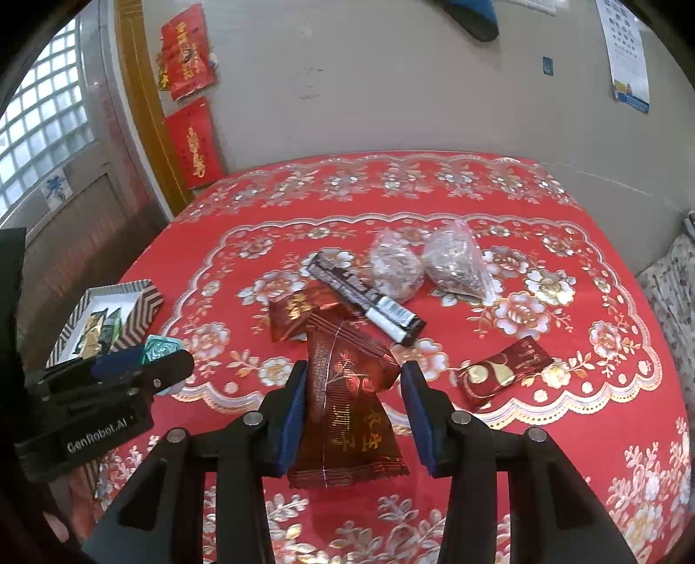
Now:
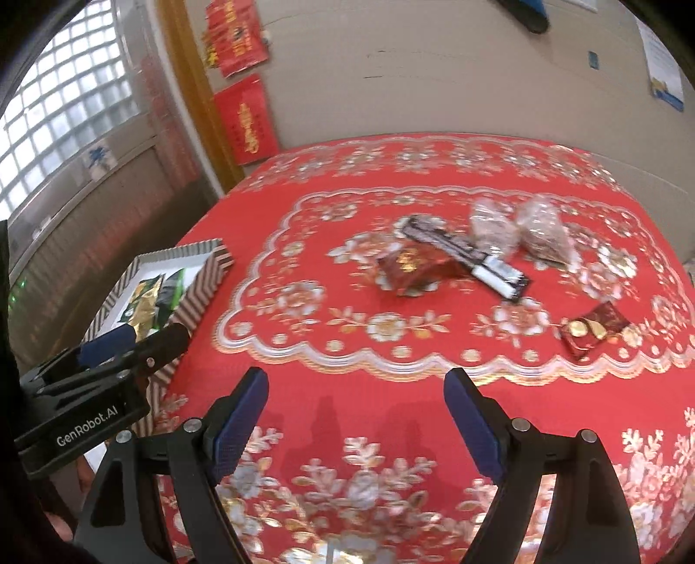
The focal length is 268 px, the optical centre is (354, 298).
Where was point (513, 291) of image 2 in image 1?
[404, 334]
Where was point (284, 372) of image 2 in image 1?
[192, 410]
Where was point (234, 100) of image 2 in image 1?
[183, 124]
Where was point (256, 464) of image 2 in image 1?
hidden
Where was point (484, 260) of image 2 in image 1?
[378, 301]
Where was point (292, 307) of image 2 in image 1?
[202, 349]
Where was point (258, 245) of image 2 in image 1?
[185, 284]
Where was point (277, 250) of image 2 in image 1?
[198, 289]
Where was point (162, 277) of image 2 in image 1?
[108, 310]
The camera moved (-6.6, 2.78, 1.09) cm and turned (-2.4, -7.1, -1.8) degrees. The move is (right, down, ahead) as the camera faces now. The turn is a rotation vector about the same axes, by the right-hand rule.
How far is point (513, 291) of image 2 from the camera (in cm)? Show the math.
Match in image 1: (404, 334)
Lens distortion: too large to triangulate
Estimated depth ≈ 19.1 cm
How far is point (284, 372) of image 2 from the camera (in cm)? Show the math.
Match in image 1: (192, 410)
Lens distortion: too large to triangulate
Estimated depth ≈ 19.8 cm
